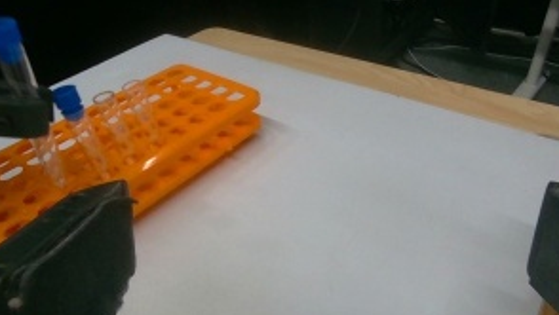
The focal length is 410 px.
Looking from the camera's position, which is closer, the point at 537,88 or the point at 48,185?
the point at 48,185

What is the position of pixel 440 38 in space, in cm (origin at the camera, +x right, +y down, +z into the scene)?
(78.8, -58.1, 202.7)

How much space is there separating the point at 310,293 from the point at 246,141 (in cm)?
18.4

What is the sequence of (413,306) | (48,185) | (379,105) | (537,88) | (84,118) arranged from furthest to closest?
(537,88) → (379,105) → (48,185) → (84,118) → (413,306)

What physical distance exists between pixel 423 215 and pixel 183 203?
0.627 ft

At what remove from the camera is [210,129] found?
35.1cm

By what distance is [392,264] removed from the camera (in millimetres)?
274

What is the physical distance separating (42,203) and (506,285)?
0.312 metres

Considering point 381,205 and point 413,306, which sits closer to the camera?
point 413,306

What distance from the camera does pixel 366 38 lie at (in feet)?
5.425

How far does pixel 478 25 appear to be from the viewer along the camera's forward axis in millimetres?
1622

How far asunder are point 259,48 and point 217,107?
27.8 centimetres

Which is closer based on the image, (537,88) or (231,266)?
(231,266)

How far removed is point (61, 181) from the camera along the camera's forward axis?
296mm

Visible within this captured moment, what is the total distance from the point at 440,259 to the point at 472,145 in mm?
140

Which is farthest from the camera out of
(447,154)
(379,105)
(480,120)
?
(379,105)

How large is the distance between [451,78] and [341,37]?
50.2 centimetres

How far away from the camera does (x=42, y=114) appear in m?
0.243

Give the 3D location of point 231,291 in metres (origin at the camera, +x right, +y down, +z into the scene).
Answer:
(-0.032, 0.089, 0.270)

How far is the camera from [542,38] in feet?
4.814

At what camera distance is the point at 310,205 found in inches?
12.90

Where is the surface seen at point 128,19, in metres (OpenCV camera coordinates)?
(-0.442, -0.403, 1.234)

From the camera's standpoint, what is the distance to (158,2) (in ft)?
4.378
